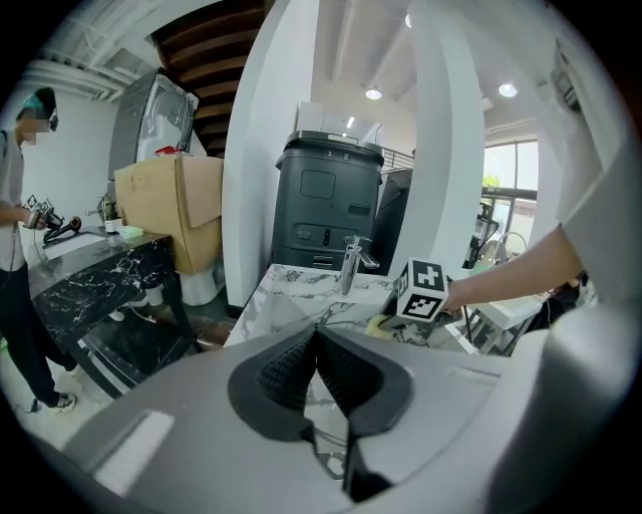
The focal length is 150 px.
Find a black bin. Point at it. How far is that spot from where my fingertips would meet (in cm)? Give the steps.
Where the fingertips would meet: at (329, 325), depth ≈ 11.0 cm
Black bin: at (325, 201), depth ≈ 70.4 cm
Ahead = object depth − fingertip depth = 70.4 − 11.0 = 59.4 cm
Right of the fingertips ≈ 2.3 cm
Down from the fingertips ≈ -31.6 cm
Total distance = √(ahead² + right² + down²) = √(59.4² + 2.3² + (-31.6)²) = 67.3 cm
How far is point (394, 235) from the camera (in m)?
0.958
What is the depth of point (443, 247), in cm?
46.5
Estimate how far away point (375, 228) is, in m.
1.125
